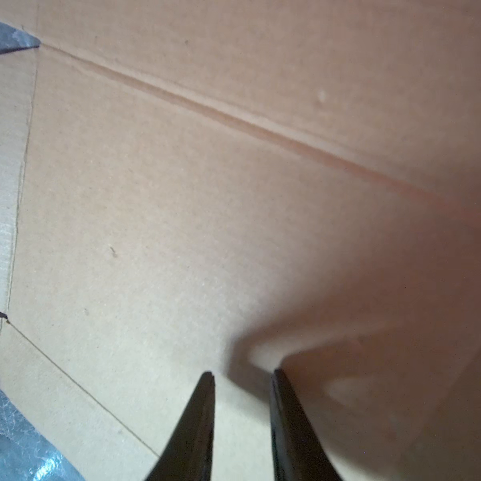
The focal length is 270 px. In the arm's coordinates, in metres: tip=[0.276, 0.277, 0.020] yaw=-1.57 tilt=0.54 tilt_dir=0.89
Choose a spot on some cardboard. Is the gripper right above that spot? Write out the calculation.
Cardboard: pixel (306, 184)
Going straight down, the gripper lands at: (243, 374)
Error right in the image ~ 0.021 m
Error up in the image ~ 0.065 m
Image right, in the arm's axes = (cos(yaw), sin(yaw)) = (cos(-1.57), sin(-1.57)) = (0.001, -1.000)
Image up, in the arm's axes = (-sin(yaw), cos(yaw)) = (1.000, 0.001)
Move = error right * image right + error up * image up = 0.021 * (0.001, -1.000) + 0.065 * (1.000, 0.001) = (0.065, -0.021) m
Target = tip + move = (0.276, 0.277) + (0.065, -0.021) = (0.341, 0.256) m
Distance to move = sqrt(0.065**2 + (-0.021)**2) = 0.068 m
Lined up (within 0.02 m)? 0.068 >= 0.02, so no
